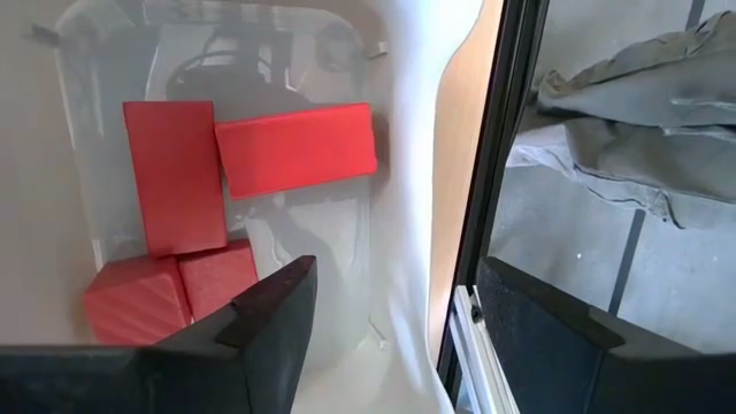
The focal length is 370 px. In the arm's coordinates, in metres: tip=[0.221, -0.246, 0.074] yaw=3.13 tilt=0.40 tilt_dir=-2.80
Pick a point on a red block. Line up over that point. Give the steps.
Red block: at (288, 151)
Where the gripper would land: (326, 213)
Error right in the image: about -0.022 m
Error up in the image: about 0.034 m
Image right, in the arm's axes = (cos(yaw), sin(yaw)) = (cos(3.13), sin(3.13)) = (-1.000, 0.012)
Image up, in the arm's axes = (-sin(yaw), cos(yaw)) = (-0.012, -1.000)
Move = error right * image right + error up * image up = -0.022 * (-1.000, 0.012) + 0.034 * (-0.012, -1.000) = (0.022, -0.034) m
New position = tip + move = (0.221, -0.246) + (0.022, -0.034) = (0.243, -0.280) m
Distance to move = sqrt(0.022^2 + (-0.034)^2) = 0.040 m
Already lined up (within 0.02 m)? 0.040 >= 0.02, so no
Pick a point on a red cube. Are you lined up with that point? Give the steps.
Red cube: at (136, 306)
Where the gripper would land: (326, 213)
Error right in the image: about -0.084 m
Error up in the image: about -0.025 m
Image right, in the arm's axes = (cos(yaw), sin(yaw)) = (cos(3.13), sin(3.13)) = (-1.000, 0.012)
Image up, in the arm's axes = (-sin(yaw), cos(yaw)) = (-0.012, -1.000)
Move = error right * image right + error up * image up = -0.084 * (-1.000, 0.012) + (-0.025) * (-0.012, -1.000) = (0.084, 0.024) m
New position = tip + move = (0.221, -0.246) + (0.084, 0.024) = (0.305, -0.222) m
Distance to move = sqrt(0.084^2 + 0.024^2) = 0.087 m
Lined up (within 0.02 m)? 0.087 >= 0.02, so no
